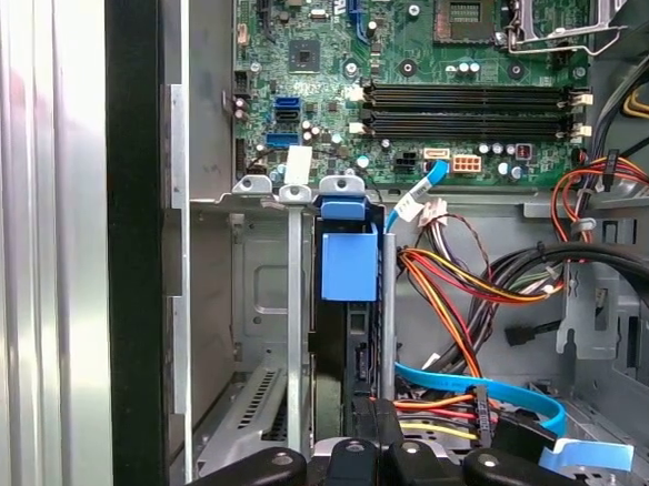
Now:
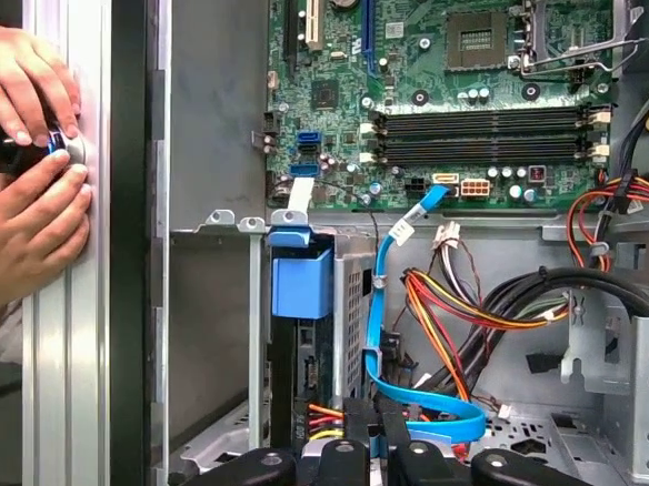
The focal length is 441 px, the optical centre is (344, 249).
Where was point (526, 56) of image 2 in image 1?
[513, 33]
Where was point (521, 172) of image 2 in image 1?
[511, 149]
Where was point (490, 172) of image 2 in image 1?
[481, 148]
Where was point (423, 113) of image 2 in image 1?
[414, 85]
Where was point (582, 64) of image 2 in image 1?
[566, 47]
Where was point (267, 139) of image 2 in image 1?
[239, 102]
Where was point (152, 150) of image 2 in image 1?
[165, 96]
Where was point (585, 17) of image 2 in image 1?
[565, 1]
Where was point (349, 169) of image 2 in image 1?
[334, 140]
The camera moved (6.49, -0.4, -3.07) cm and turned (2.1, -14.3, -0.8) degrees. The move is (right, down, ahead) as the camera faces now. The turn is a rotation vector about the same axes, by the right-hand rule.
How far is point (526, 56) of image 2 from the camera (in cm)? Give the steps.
In image 1: (513, 33)
Lens distortion: small
Corrected for the turn = (513, 33) rotated by (-2.1, 14.3, 0.8) degrees = (654, 27)
Parallax in x = 654 - 526 = 128 px
Pixels from centre = 654 - 344 = 310 px
Depth = (focal length * move right - pixels from centre * move ahead) / parallax = (441 * 6.49 - 310 * (-3.07)) / 128 = (2862.09 - (-951.7)) / 128 = 3813.79 / 128 = 29.8 cm
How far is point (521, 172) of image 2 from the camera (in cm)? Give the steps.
In image 1: (511, 149)
Lens distortion: small
Corrected for the turn = (511, 149) rotated by (-2.1, 14.3, 0.8) degrees = (653, 157)
Parallax in x = 653 - 521 = 132 px
Pixels from centre = 653 - 344 = 309 px
Depth = (focal length * move right - pixels from centre * move ahead) / parallax = (441 * 6.49 - 309 * (-3.07)) / 132 = (2862.09 - (-948.63)) / 132 = 3810.72 / 132 = 28.9 cm
